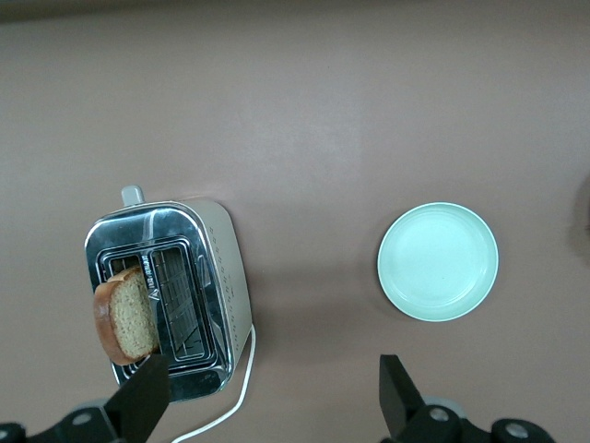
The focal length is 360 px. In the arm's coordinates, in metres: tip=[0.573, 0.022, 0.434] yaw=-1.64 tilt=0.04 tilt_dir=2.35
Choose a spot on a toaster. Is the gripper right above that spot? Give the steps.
Toaster: pixel (182, 244)
Where the gripper would land: (298, 231)
Error right in the picture ≈ -0.133 m
Error up in the picture ≈ 0.013 m, after correcting for the viewing angle (in raw pixels, the point is below the landing spot)
Picture right, in the arm's axes = (cos(yaw), sin(yaw)) = (cos(-1.64), sin(-1.64)) = (-0.069, -0.998)
Picture up, in the arm's axes = (-sin(yaw), cos(yaw)) = (0.998, -0.069)
Move = error right × picture right + error up × picture up = -0.133 × (-0.069, -0.998) + 0.013 × (0.998, -0.069) = (0.022, 0.132) m
Goal = tip + move = (0.573, 0.022) + (0.022, 0.132) = (0.595, 0.154) m
Length of the move = √(0.022² + 0.132²) = 0.134 m
Lined up (within 0.02 m)? 0.134 ≥ 0.02, so no
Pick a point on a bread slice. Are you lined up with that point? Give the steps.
Bread slice: pixel (123, 317)
Where the gripper would land: (298, 231)
Error right in the picture ≈ -0.197 m
Error up in the picture ≈ -0.068 m
Picture right, in the arm's axes = (cos(yaw), sin(yaw)) = (cos(-1.64), sin(-1.64)) = (-0.069, -0.998)
Picture up, in the arm's axes = (-sin(yaw), cos(yaw)) = (0.998, -0.069)
Move = error right × picture right + error up × picture up = -0.197 × (-0.069, -0.998) + (-0.068) × (0.998, -0.069) = (-0.054, 0.201) m
Goal = tip + move = (0.573, 0.022) + (-0.054, 0.201) = (0.519, 0.223) m
Length of the move = √((-0.054)² + 0.201²) = 0.208 m
Lined up (within 0.02 m)? 0.208 ≥ 0.02, so no
